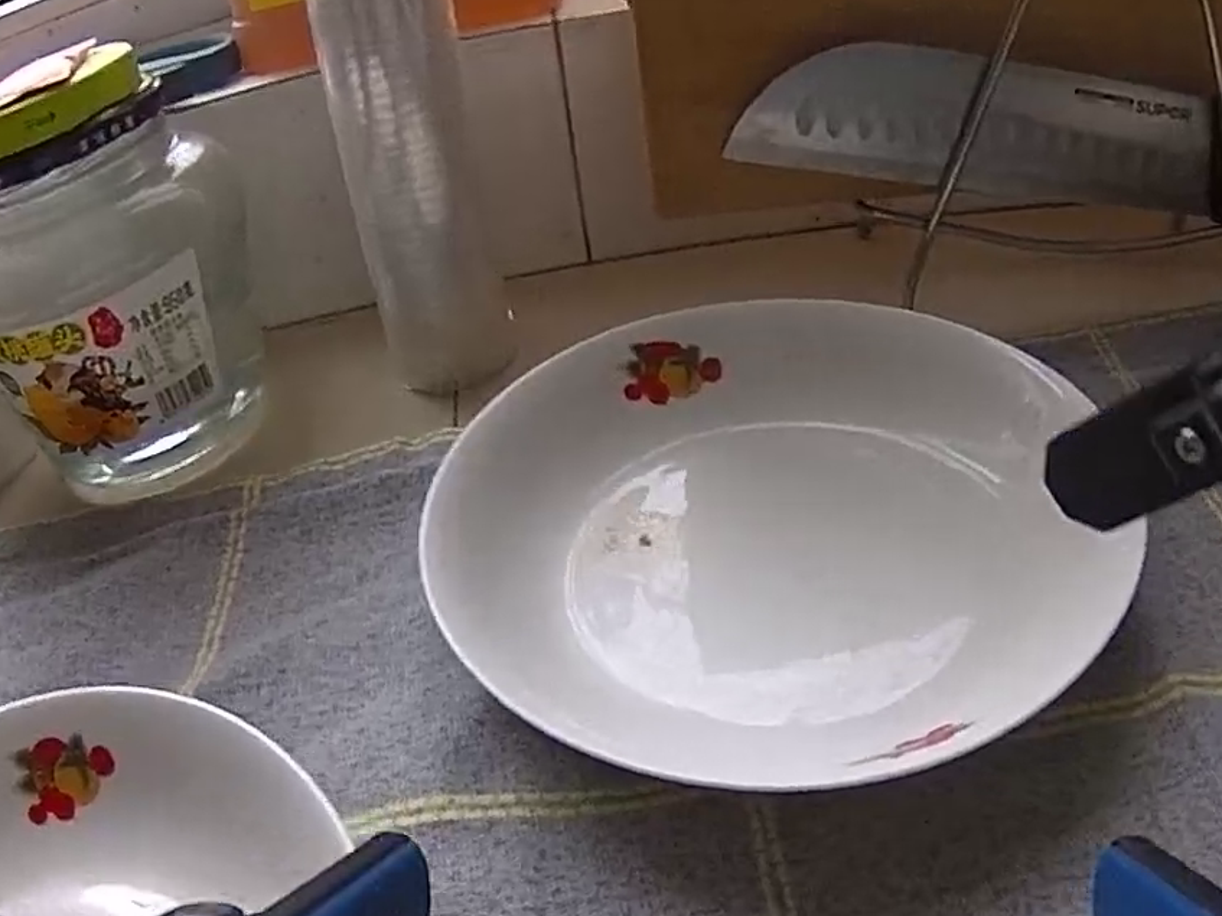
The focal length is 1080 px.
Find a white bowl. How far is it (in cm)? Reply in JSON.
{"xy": [746, 544], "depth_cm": 29.5}
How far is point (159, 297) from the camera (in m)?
0.31
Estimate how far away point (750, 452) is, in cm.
32.1
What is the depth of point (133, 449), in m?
0.33
